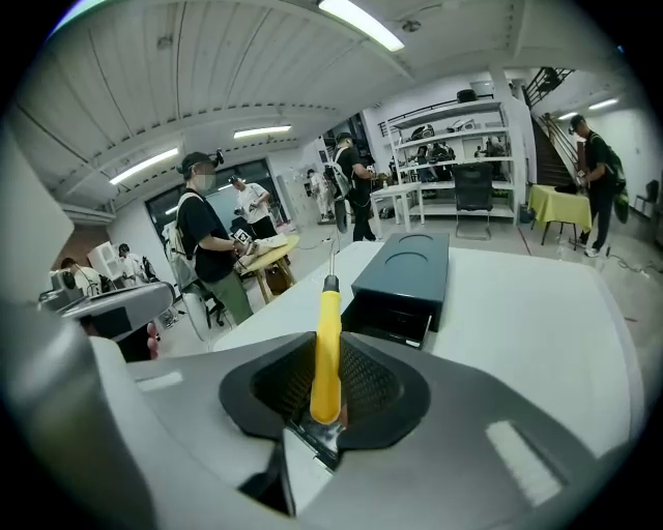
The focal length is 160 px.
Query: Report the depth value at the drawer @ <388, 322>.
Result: about 0.8 ft
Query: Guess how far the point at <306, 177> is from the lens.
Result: about 14.7 ft
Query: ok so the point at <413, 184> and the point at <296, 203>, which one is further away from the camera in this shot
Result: the point at <296, 203>
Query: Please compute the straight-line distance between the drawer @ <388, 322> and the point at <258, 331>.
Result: about 1.0 ft
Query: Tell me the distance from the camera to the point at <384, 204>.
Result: about 12.3 ft
